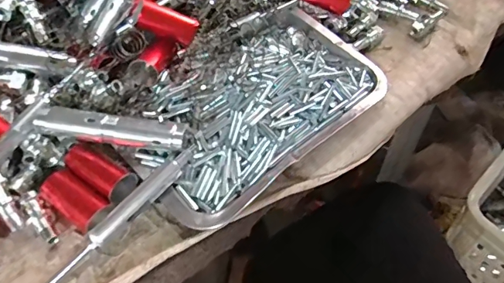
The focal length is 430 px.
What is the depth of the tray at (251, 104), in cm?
43.4
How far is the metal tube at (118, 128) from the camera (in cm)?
38.2
